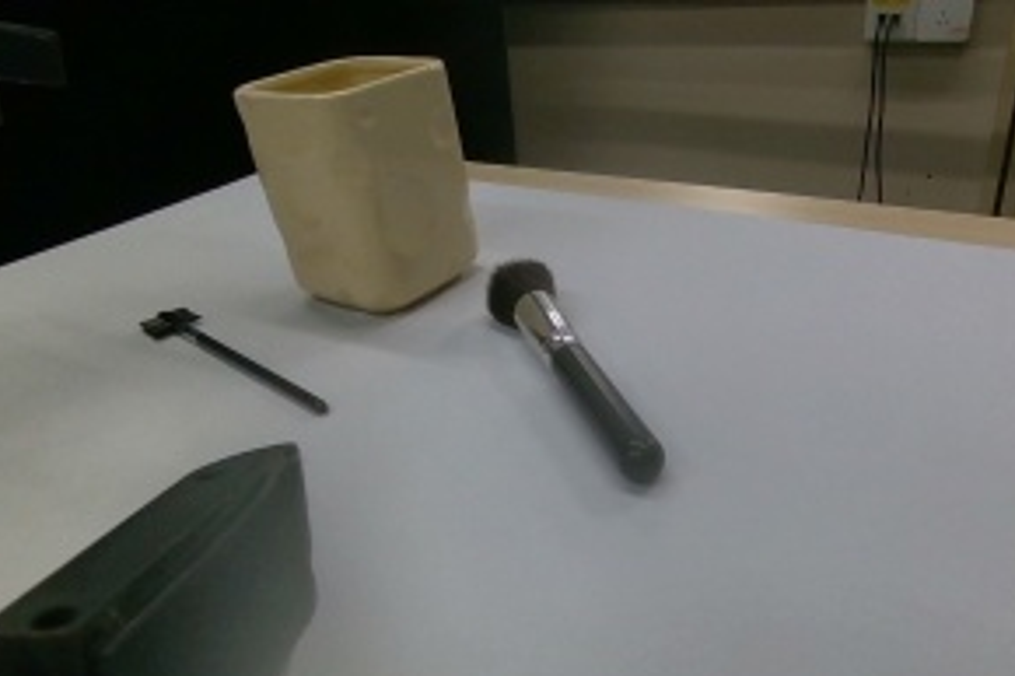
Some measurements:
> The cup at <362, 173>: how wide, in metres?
Approximately 0.096 m
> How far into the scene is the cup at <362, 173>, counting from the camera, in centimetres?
Approximately 34.7 cm
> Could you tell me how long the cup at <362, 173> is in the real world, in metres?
Approximately 0.139 m
